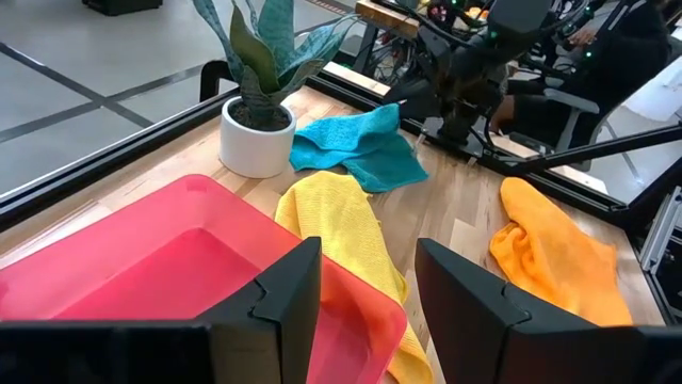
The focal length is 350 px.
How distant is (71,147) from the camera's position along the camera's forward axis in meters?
1.67

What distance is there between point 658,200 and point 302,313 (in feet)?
2.52

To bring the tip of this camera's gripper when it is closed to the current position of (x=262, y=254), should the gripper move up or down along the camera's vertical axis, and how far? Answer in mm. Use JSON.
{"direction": "down", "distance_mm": 42}

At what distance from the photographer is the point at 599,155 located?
0.60 m

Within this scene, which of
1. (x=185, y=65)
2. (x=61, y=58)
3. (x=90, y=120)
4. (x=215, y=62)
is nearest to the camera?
(x=215, y=62)

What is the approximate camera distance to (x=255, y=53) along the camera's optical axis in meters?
0.36

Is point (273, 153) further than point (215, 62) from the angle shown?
No

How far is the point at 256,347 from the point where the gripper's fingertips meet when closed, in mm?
68

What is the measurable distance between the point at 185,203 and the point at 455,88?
1.273 ft

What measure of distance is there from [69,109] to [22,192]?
78.97 inches

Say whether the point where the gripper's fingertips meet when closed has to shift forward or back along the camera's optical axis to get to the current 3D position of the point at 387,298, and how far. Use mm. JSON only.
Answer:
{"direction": "forward", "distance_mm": 189}

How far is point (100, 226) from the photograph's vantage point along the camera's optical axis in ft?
0.93

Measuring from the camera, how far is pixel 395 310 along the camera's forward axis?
0.30 metres

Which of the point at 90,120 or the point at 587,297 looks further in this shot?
the point at 90,120

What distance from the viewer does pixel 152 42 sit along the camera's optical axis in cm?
274.8

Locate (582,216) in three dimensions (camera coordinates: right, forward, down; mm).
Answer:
(452, 647, 39)

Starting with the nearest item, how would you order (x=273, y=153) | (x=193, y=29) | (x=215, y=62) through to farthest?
(x=273, y=153), (x=215, y=62), (x=193, y=29)

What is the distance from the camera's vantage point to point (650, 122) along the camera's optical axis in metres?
4.21

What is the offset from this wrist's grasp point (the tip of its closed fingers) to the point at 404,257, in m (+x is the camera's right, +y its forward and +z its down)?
(0.068, 0.331, 0.060)

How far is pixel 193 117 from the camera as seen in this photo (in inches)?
20.14

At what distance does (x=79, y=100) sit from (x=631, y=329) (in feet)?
8.31

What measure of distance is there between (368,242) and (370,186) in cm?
17.4

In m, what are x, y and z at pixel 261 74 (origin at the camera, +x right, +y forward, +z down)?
(-0.093, 0.392, -0.138)

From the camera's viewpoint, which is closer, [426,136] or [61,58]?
[426,136]

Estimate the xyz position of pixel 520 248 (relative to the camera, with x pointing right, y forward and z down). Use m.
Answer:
(0.251, 0.485, 0.074)

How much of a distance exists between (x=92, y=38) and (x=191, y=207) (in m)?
2.98

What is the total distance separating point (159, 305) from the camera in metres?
0.31
